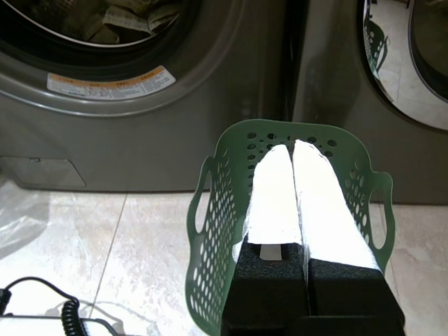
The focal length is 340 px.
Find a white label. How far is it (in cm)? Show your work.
Location: (128, 89)
Opposite edges: (48, 89), (175, 80)
Apparent span = √((175 - 48)² + (89 - 80)²) = 127 px
Actual span ≈ 24.5 cm
Depth = focal length · actual span / apparent span = 340 · 24.5 / 127 = 65.6 cm
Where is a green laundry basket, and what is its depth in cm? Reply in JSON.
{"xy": [251, 136], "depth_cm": 65.0}
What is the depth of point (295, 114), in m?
0.681
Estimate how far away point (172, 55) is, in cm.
59.6
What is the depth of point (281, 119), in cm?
72.4
